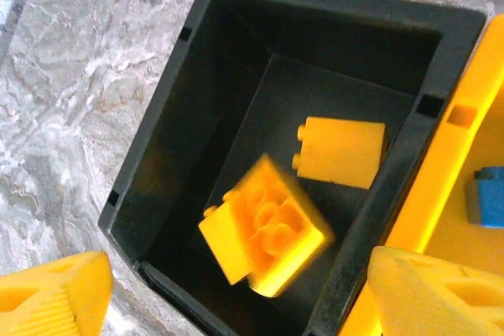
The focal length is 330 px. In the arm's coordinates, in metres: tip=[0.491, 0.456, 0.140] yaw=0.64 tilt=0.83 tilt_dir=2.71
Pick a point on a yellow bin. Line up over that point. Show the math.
Yellow bin: pixel (449, 165)
Where the gripper would land: (306, 250)
Error right in the image ≈ 0.058 m
Error up in the image ≈ 0.028 m
Image right, in the arm's axes = (cos(yaw), sin(yaw)) = (cos(0.64), sin(0.64)) = (0.802, 0.597)
Image up, in the arm's axes = (-sin(yaw), cos(yaw)) = (-0.597, 0.802)
Move = error right · image right + error up · image up = 0.058 · (0.802, 0.597) + 0.028 · (-0.597, 0.802) = (0.030, 0.057) m
Goal = tip + move = (0.491, 0.456) + (0.030, 0.057) = (0.521, 0.513) m
Distance to move = √(0.030² + 0.057²) = 0.064 m
Lined up already (within 0.02 m)? 0.064 ≥ 0.02, so no
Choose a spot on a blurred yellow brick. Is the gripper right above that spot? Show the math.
Blurred yellow brick: pixel (265, 224)
Where the gripper would land: (306, 250)
Error right in the image ≈ -0.020 m
Error up in the image ≈ 0.012 m
Image right, in the arm's axes = (cos(yaw), sin(yaw)) = (cos(0.64), sin(0.64)) = (0.802, 0.597)
Image up, in the arm's axes = (-sin(yaw), cos(yaw)) = (-0.597, 0.802)
Move = error right · image right + error up · image up = -0.020 · (0.802, 0.597) + 0.012 · (-0.597, 0.802) = (-0.023, -0.002) m
Goal = tip + move = (0.491, 0.456) + (-0.023, -0.002) = (0.468, 0.454) m
Distance to move = √((-0.023)² + (-0.002)²) = 0.023 m
Lined up (within 0.02 m)? 0.023 ≥ 0.02, so no
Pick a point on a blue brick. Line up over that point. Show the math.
Blue brick: pixel (485, 195)
Where the gripper would land: (306, 250)
Error right in the image ≈ 0.074 m
Error up in the image ≈ 0.022 m
Image right, in the arm's axes = (cos(yaw), sin(yaw)) = (cos(0.64), sin(0.64)) = (0.802, 0.597)
Image up, in the arm's axes = (-sin(yaw), cos(yaw)) = (-0.597, 0.802)
Move = error right · image right + error up · image up = 0.074 · (0.802, 0.597) + 0.022 · (-0.597, 0.802) = (0.046, 0.062) m
Goal = tip + move = (0.491, 0.456) + (0.046, 0.062) = (0.537, 0.518) m
Distance to move = √(0.046² + 0.062²) = 0.077 m
Lined up already (within 0.02 m)? 0.077 ≥ 0.02, so no
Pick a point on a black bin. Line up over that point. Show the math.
Black bin: pixel (189, 132)
Where the gripper would land: (306, 250)
Error right in the image ≈ -0.061 m
Error up in the image ≈ 0.064 m
Image right, in the arm's axes = (cos(yaw), sin(yaw)) = (cos(0.64), sin(0.64)) = (0.802, 0.597)
Image up, in the arm's axes = (-sin(yaw), cos(yaw)) = (-0.597, 0.802)
Move = error right · image right + error up · image up = -0.061 · (0.802, 0.597) + 0.064 · (-0.597, 0.802) = (-0.087, 0.015) m
Goal = tip + move = (0.491, 0.456) + (-0.087, 0.015) = (0.404, 0.471) m
Distance to move = √((-0.087)² + 0.015²) = 0.088 m
Lined up already (within 0.02 m)? 0.088 ≥ 0.02, so no
